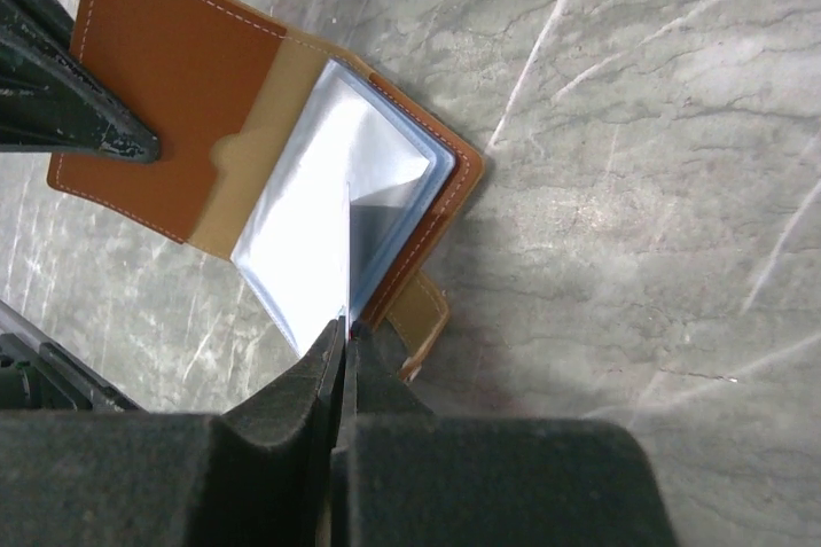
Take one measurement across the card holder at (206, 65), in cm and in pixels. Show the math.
Actual size ≈ 9.8 cm
Edge pixels: (219, 257), (321, 39)
Size in pixels = √((321 − 219)² + (257 − 39)²) = 241 px
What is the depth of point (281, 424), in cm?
7.3
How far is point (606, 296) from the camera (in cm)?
12.9
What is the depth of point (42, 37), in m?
0.148
